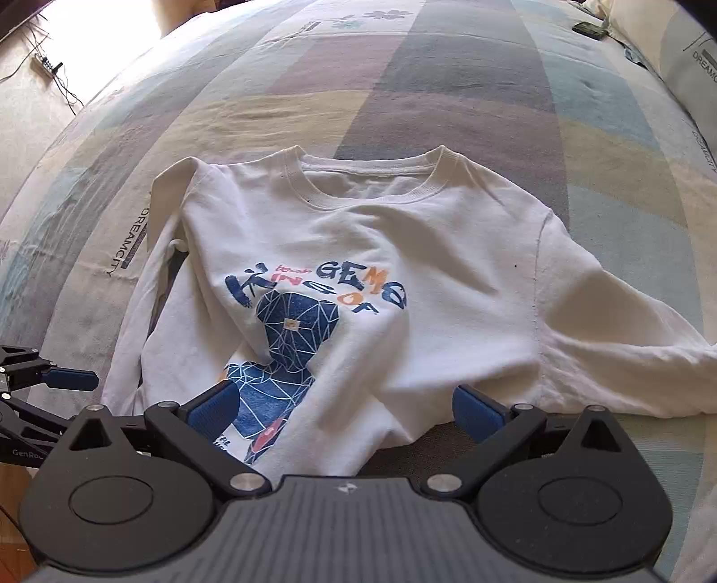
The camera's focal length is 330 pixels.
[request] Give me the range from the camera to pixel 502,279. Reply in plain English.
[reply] 23.7 centimetres from the camera.
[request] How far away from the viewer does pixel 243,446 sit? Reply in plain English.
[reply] Estimated at 17.0 centimetres.
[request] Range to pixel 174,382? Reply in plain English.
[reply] It's 22.0 centimetres away.
